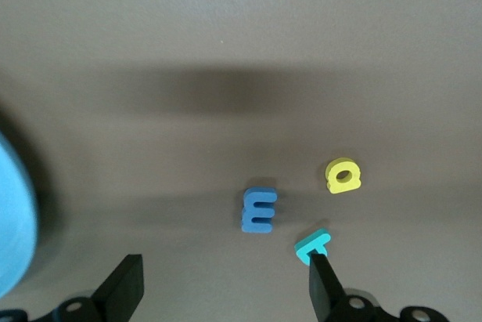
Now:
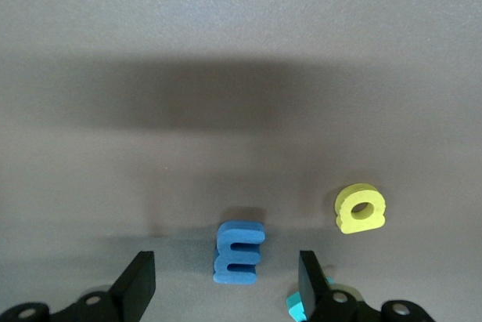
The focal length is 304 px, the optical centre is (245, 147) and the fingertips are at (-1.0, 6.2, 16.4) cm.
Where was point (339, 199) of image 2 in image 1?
[327, 169]
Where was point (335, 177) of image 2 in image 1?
[324, 153]
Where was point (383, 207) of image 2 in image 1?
[358, 173]
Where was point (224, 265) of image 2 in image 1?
[249, 218]
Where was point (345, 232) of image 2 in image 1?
[333, 192]
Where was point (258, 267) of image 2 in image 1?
[273, 220]
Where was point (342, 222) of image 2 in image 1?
[330, 185]
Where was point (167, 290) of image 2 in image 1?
[208, 239]
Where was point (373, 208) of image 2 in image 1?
[352, 174]
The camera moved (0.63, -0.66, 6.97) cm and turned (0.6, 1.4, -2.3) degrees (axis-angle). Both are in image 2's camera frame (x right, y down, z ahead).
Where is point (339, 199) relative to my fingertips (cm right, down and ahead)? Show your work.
Match in image 1: (327, 169)
Lens distortion: small
Corrected for the turn = (327, 169) rotated by (-0.6, -1.4, 2.3) degrees = (318, 175)
Disparity in y = 175 - 199 = -24 px
Pixels from centre = 175 - 147 = 28 px
Depth = (focal length × move down - pixels from centre × move ahead) / disparity = (304 × (-0.66) - 28 × 6.97) / (-24) = (-200.64 - 195.16) / (-24) = -395.8 / (-24) = 16.5 cm
Right of the camera = (x - centre x) × depth / focal length = (339 - 245) × 16.5 / 304 = 5.1 cm
Down from the camera = (y - centre y) × depth / focal length = (199 - 147) × 16.5 / 304 = 2.8 cm
From the fingertips = (right, down, depth) - fingertips = (5.1, 2.8, 16.5) - (-1.0, 6.2, 16.4) = (6.1, -3.4, 0.1) cm
Would the fingertips close on that exact spot? no
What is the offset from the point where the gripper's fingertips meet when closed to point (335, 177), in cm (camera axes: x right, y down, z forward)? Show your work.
Match in image 1: (324, 153)
Lens distortion: small
Corrected for the turn = (324, 153) rotated by (-0.6, -1.4, 2.3) degrees = (316, 159)
Disparity in x = 316 - 335 = -19 px
Pixels from centre = 316 - 245 = 71 px
Depth = (focal length × move right - pixels from centre × move ahead) / disparity = (304 × 0.63 - 71 × 6.97) / (-19) = (191.52 - 494.87) / (-19) = -303.35 / (-19) = 16.0 cm
Right of the camera = (x - centre x) × depth / focal length = (335 - 245) × 16.0 / 304 = 4.7 cm
Down from the camera = (y - centre y) × depth / focal length = (177 - 147) × 16.0 / 304 = 1.6 cm
From the fingertips = (right, down, depth) - fingertips = (4.7, 1.6, 16.0) - (-1.0, 6.2, 16.4) = (5.7, -4.6, -0.4) cm
Would the fingertips close on that exact spot? no
